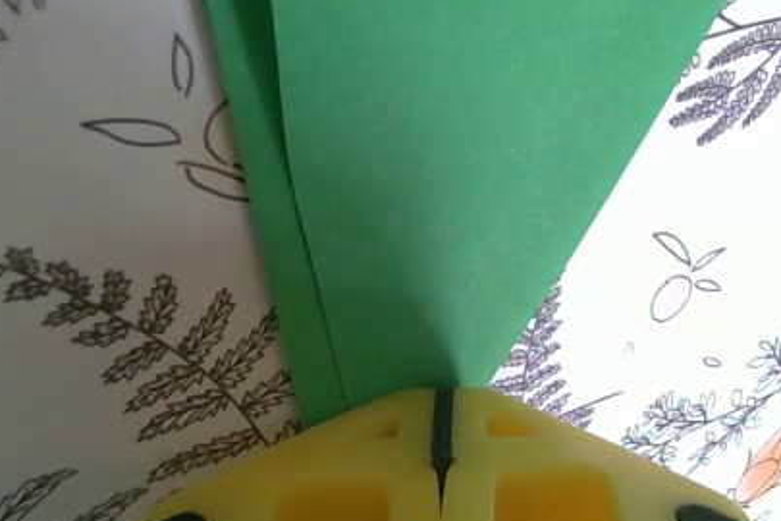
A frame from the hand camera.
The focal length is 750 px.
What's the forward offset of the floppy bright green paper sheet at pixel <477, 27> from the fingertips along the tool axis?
0.2in
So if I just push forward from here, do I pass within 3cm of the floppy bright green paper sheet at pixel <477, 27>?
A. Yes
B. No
B. No
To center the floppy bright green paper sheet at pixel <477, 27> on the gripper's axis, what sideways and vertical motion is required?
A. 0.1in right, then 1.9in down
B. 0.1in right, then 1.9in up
B. 0.1in right, then 1.9in up
